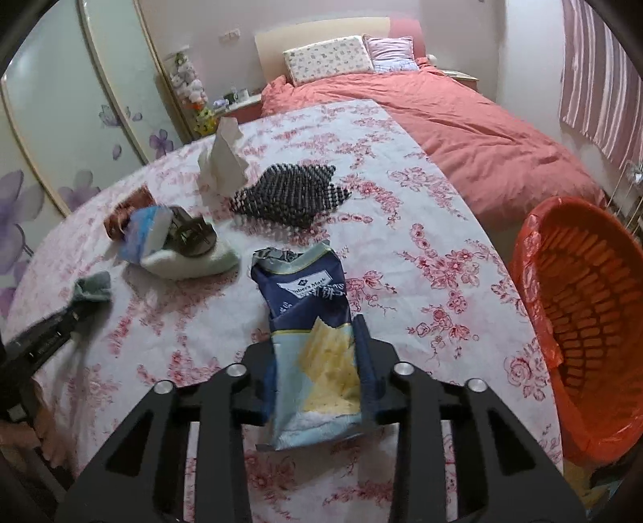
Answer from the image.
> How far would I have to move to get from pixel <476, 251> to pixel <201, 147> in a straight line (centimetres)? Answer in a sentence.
The actual distance between pixel <476, 251> and pixel <201, 147> is close to 42.3 cm.
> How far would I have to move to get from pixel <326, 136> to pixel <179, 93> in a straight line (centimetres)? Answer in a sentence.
The actual distance between pixel <326, 136> and pixel <179, 93> is close to 214.9 cm.
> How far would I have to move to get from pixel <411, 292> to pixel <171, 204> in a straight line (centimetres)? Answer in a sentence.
The actual distance between pixel <411, 292> and pixel <171, 204> is close to 27.7 cm.
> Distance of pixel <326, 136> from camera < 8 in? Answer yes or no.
no
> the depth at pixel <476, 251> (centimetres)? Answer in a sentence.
Pixel <476, 251> is at a depth of 14.5 cm.
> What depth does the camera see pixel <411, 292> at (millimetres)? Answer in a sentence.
Relative to the camera, pixel <411, 292> sits at a depth of 138 mm.
